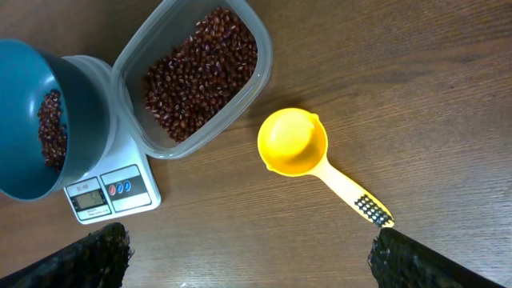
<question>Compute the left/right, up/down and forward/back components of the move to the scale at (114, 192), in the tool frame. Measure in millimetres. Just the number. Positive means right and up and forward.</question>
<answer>-186, -130, 212</answer>
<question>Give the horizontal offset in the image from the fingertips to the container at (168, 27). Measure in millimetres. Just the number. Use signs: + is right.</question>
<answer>-82</answer>
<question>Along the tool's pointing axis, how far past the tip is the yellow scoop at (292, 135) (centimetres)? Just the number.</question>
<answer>16.3</answer>
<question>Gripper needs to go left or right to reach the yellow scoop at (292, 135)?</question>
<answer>right</answer>
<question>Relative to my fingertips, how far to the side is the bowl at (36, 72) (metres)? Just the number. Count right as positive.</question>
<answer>-0.266</answer>
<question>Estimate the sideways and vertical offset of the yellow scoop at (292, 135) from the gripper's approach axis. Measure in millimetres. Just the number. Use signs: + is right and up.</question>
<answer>37, -27</answer>
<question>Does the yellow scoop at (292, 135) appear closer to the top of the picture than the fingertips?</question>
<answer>yes</answer>
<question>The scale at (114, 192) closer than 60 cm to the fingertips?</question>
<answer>yes</answer>
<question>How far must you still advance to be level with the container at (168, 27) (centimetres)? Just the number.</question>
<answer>19.5</answer>
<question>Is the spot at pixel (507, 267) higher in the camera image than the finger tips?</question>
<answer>no</answer>
